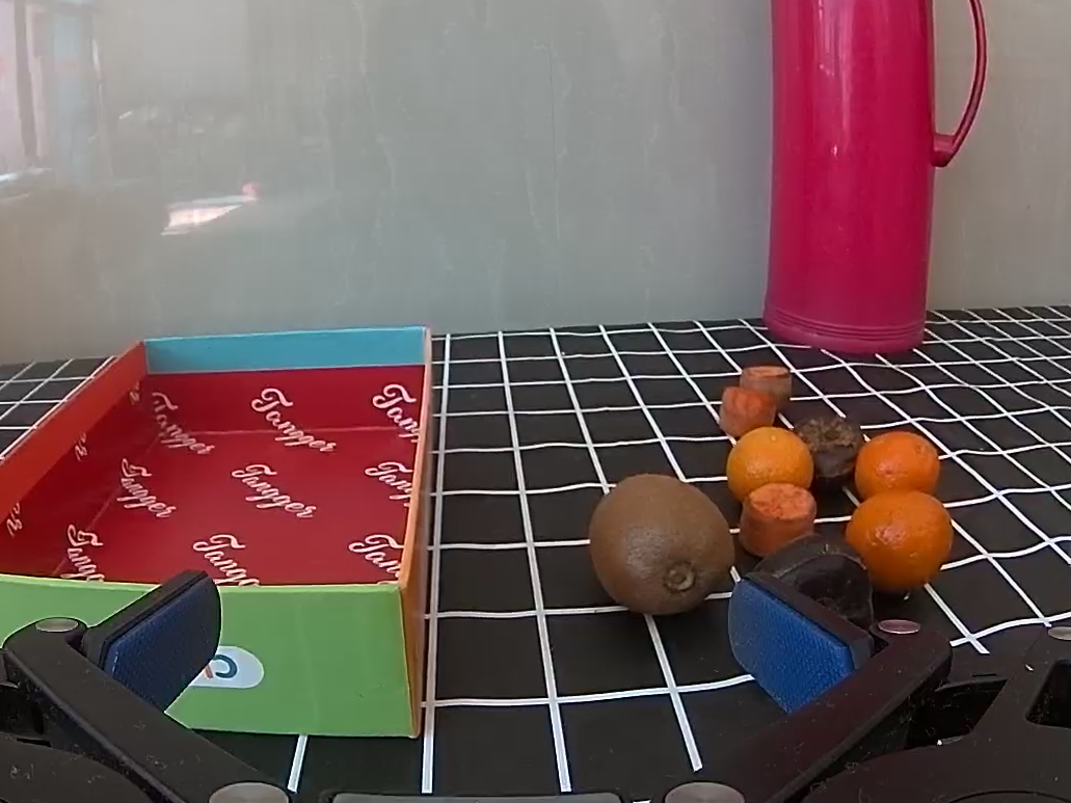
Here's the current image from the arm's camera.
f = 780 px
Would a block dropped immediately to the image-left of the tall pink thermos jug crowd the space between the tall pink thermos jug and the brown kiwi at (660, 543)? Yes.
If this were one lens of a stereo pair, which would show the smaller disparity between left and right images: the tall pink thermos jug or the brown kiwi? The tall pink thermos jug.
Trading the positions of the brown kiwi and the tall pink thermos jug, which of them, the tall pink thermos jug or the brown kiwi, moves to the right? The brown kiwi.
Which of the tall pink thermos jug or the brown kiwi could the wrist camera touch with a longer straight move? The tall pink thermos jug.
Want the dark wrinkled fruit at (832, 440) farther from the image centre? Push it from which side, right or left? Left.
